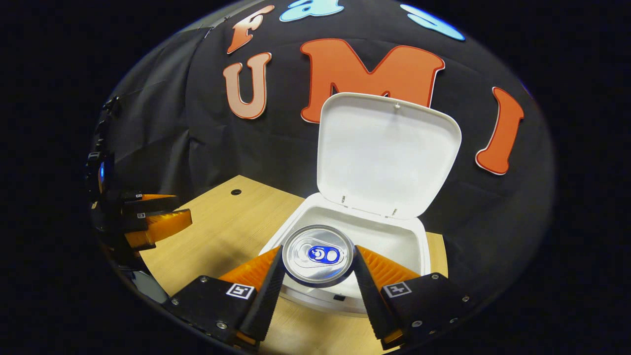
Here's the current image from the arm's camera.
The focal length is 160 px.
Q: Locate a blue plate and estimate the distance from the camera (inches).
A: not in view
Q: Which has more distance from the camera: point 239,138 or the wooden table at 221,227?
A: point 239,138
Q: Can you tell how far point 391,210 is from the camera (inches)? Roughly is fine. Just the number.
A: 9
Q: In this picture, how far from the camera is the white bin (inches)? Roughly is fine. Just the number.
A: 7
